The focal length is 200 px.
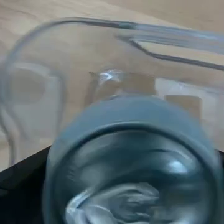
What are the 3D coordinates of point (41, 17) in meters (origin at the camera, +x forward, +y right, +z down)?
(0.179, -0.063, -0.084)

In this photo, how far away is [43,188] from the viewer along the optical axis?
0.075 meters

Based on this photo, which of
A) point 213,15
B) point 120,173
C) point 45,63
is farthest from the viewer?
point 45,63

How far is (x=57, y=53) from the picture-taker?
0.182 metres

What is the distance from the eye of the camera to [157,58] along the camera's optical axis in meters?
0.173

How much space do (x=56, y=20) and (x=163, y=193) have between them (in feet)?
0.553

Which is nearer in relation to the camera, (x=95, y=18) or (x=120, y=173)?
(x=120, y=173)

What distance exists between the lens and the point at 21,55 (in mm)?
186

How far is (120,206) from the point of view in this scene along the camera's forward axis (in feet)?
0.220

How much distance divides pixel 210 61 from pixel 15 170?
165 millimetres

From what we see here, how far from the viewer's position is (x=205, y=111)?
0.175 meters

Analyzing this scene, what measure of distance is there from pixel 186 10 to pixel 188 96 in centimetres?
7.0

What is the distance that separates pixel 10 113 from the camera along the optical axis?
7.72 inches

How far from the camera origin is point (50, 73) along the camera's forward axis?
18.5cm

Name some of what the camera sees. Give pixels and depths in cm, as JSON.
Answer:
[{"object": "silver-topped soda can", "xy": [133, 165], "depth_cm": 6.7}]

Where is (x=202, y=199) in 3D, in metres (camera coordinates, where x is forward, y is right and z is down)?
(0.070, 0.031, 0.031)

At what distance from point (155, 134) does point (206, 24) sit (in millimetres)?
141
